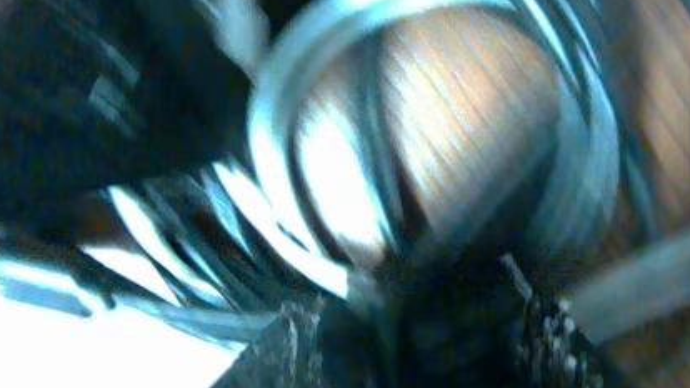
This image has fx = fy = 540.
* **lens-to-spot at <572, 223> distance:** 4.3 inches
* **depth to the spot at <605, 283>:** 4.3 inches
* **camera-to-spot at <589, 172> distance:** 4.2 inches
